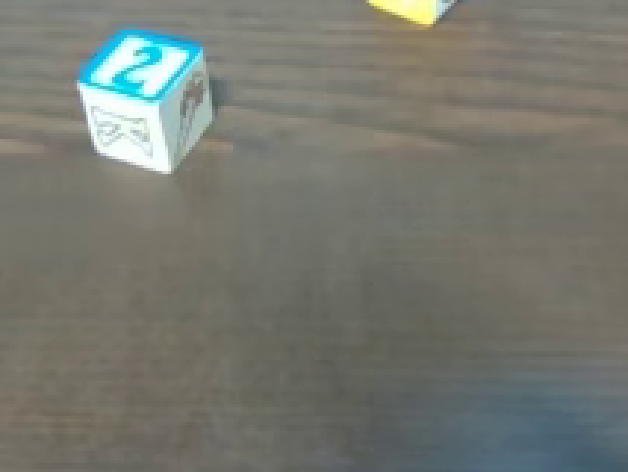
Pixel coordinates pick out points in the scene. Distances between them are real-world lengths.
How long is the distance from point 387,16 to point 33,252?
0.159 metres

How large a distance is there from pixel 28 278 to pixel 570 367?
0.513ft

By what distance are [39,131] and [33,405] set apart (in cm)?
10.8

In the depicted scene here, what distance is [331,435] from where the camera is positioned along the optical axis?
0.803 feet

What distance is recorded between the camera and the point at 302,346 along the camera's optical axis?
263mm

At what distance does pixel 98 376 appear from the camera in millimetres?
260

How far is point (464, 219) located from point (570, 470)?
0.087 meters

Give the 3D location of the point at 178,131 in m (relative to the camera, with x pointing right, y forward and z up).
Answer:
(-0.042, 0.304, 0.033)

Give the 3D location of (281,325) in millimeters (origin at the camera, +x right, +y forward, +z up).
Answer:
(-8, 268, -25)

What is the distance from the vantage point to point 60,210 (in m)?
0.302

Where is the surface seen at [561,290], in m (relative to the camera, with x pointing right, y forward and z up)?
(0.071, 0.271, -0.016)

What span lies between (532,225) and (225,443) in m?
0.113

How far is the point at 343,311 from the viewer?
0.270 metres

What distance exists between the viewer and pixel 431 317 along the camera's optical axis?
0.268 meters

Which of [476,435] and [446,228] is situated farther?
[446,228]

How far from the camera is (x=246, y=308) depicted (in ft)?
0.895

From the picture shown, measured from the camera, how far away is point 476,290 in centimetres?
27.3

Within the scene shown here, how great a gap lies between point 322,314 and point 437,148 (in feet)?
0.250

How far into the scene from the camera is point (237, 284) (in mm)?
279
